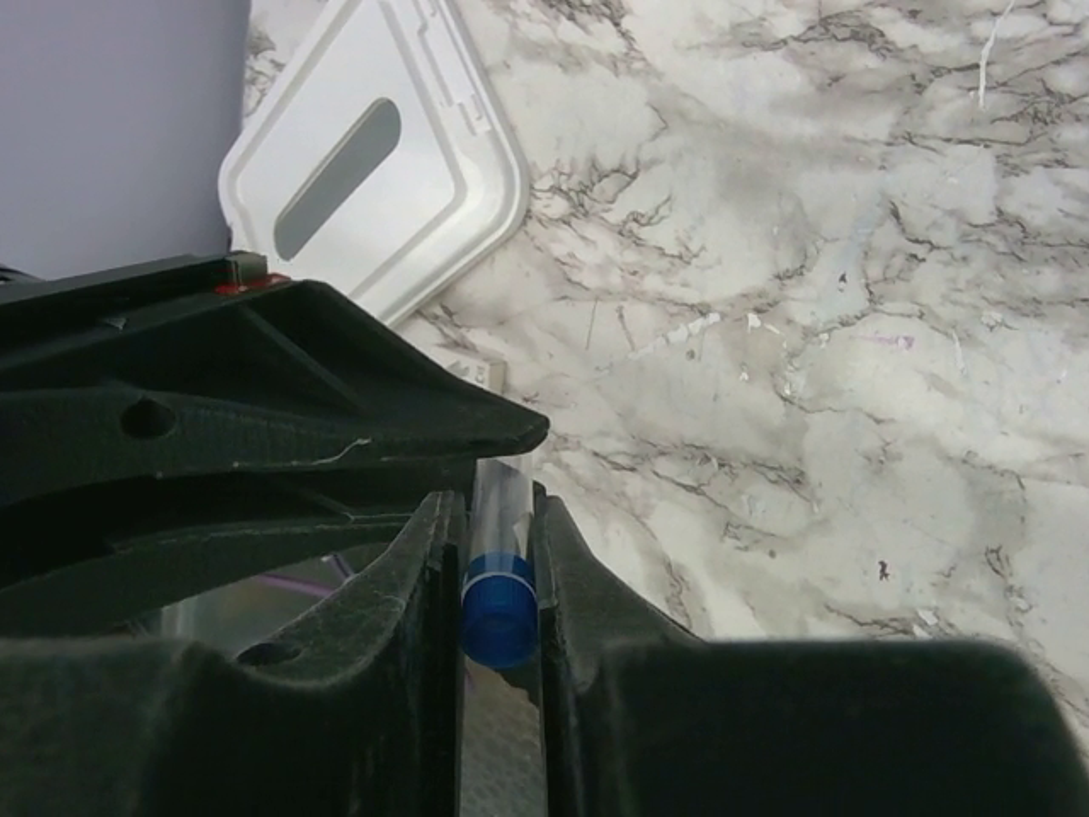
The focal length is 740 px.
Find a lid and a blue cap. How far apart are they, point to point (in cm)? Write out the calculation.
Lid: at (371, 177), depth: about 49.8 cm
Blue cap: at (501, 605), depth: about 11.5 cm
Offset in the image plane: about 21.4 cm
Depth offset = 49.8 - 11.5 = 38.3 cm
Straight-line distance = sqrt(offset in the image plane^2 + depth offset^2) = sqrt(21.4^2 + 38.3^2) = 43.9 cm
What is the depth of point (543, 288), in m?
0.44
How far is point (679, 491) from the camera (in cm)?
40.6
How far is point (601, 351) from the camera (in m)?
0.42
